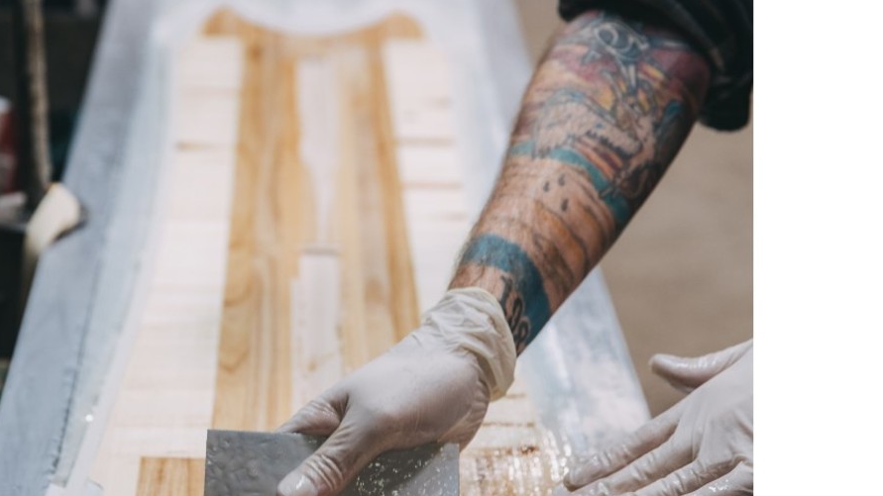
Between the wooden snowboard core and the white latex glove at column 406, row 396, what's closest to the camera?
The white latex glove
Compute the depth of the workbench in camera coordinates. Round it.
5 ft
